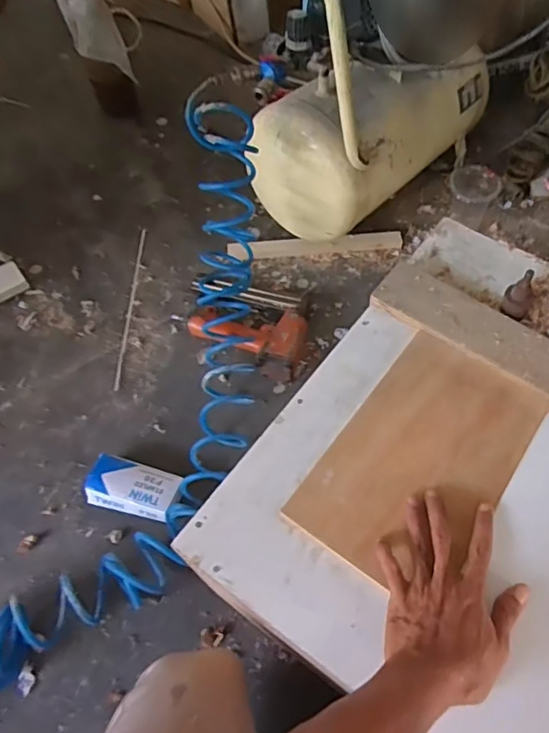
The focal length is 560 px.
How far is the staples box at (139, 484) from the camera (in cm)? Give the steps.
Edge pixels: (87, 476), (174, 502)
Real size ≈ 13.1 cm
Size in the image = sqrt((174 - 87)^2 + (502 - 476)^2) = 91 px
Depth = focal length * real size / size in the image = 560 * 13.1 / 91 = 80.6 cm
